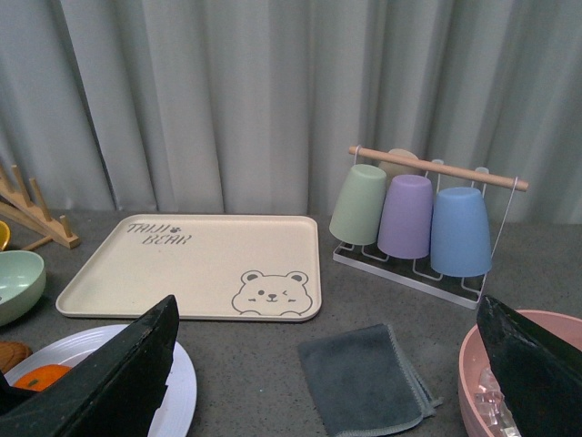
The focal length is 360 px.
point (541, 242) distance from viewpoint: 66.1 cm
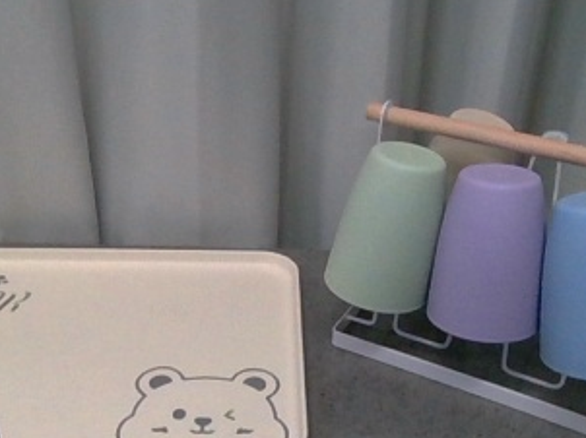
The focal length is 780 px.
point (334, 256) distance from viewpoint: 57.7 cm
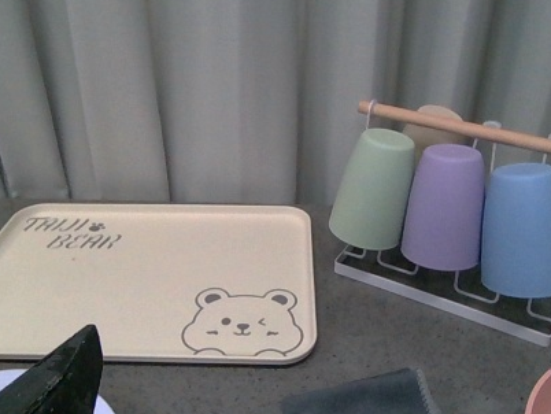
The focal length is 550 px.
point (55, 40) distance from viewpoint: 66.1 cm
